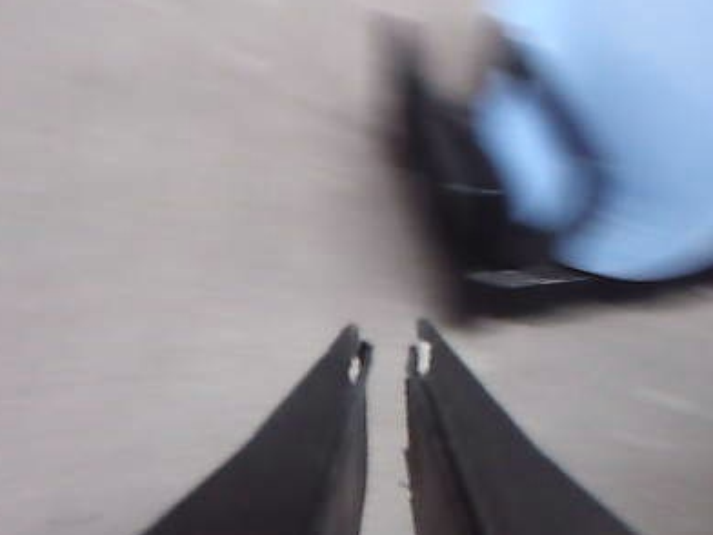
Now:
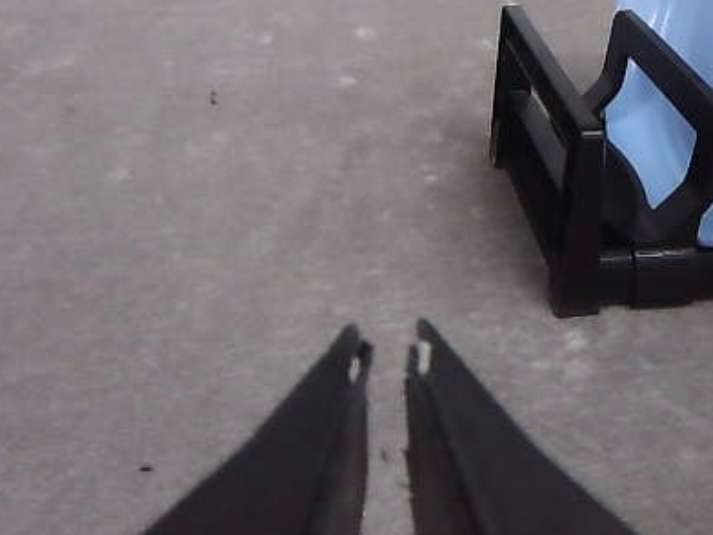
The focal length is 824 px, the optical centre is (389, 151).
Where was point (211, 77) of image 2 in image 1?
[102, 51]
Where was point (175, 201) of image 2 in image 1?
[77, 203]
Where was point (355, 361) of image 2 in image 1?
on the gripper
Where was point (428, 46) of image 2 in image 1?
[315, 11]
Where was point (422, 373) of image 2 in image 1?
on the gripper
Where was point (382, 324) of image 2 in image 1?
[286, 328]
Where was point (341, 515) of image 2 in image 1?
on the gripper
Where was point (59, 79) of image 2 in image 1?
out of view
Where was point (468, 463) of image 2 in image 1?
on the gripper
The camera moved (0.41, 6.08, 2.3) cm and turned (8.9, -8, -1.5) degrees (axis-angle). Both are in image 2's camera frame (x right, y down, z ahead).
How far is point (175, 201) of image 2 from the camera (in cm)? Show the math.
Same point in image 1: (77, 203)
Lens distortion: small
Corrected for the turn = (77, 203) rotated by (-8.9, 8, 1.5) degrees = (195, 322)
Parallax in y = 322 - 201 = 121 px
Pixels from centre = 322 - 151 = 171 px
Depth = (focal length * move down - pixels from centre * move ahead) / parallax = (824 * 6.08 - 171 * 2.3) / 121 = (5009.92 - 393.3) / 121 = 4616.62 / 121 = 38.2 cm
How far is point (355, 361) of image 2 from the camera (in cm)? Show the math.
Same point in image 1: it moves with the camera, so can't triangulate
Depth ≈ 11.3 cm
